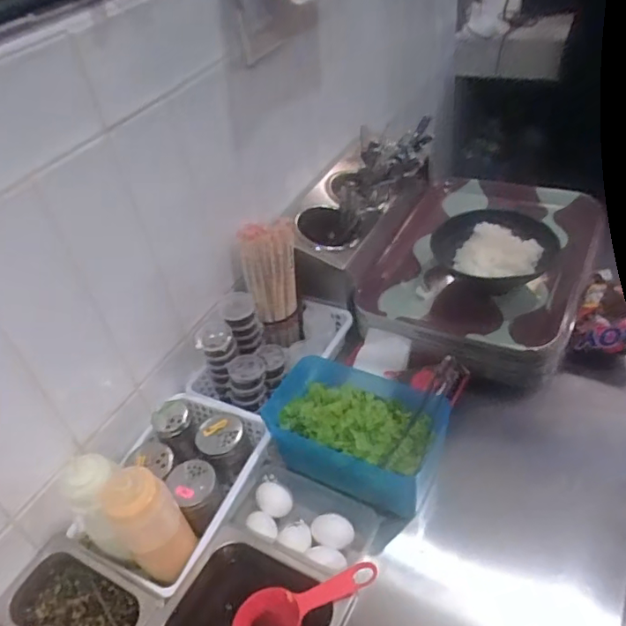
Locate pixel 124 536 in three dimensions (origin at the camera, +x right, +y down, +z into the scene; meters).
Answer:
(-0.189, 0.224, 0.567)

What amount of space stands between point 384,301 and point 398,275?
0.149 metres

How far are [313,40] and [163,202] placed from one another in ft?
1.427

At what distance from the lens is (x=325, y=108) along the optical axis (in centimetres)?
108.8

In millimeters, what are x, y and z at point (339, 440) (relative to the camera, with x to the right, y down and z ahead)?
(32, 155, 687)

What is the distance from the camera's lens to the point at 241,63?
789 millimetres

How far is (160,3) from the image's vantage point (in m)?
0.647

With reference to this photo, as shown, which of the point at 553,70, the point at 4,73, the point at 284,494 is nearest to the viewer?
the point at 4,73

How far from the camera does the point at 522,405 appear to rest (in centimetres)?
79.7

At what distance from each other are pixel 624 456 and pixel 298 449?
42.7 cm

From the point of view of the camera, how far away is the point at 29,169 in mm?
553

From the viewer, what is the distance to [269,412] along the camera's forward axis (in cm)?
74.5

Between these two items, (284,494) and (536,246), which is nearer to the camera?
(284,494)

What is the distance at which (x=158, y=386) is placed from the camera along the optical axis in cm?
79.0

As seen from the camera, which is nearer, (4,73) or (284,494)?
(4,73)

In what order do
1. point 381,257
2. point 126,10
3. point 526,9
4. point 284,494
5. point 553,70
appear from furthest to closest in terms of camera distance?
point 526,9, point 553,70, point 381,257, point 284,494, point 126,10

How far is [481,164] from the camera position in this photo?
1.745 metres

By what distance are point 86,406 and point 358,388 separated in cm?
34.1

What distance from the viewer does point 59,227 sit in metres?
0.611

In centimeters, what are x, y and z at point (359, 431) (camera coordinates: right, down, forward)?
(5.6, 14.4, 68.4)

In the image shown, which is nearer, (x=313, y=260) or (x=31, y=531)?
(x=31, y=531)

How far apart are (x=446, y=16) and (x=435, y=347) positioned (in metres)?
1.117

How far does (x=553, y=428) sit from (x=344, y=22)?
2.719 ft
